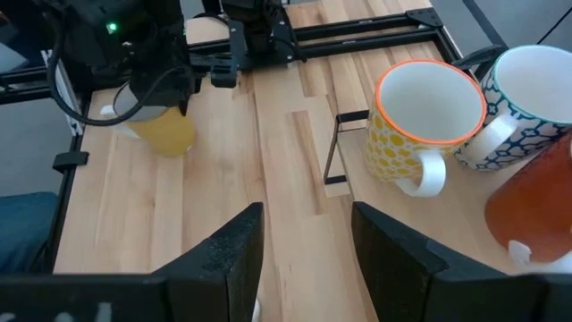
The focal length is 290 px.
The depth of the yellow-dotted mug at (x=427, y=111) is 26.1 cm.
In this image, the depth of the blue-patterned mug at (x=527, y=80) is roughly 24.6 cm.
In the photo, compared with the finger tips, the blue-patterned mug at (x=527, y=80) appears higher.
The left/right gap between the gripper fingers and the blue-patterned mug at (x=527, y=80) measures 19.8 cm to the right.
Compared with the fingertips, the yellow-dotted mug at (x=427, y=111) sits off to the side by 11.9 cm to the right.
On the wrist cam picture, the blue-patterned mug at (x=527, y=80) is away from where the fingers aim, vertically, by 3.5 cm up.
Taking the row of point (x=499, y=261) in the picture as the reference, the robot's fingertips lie above it.
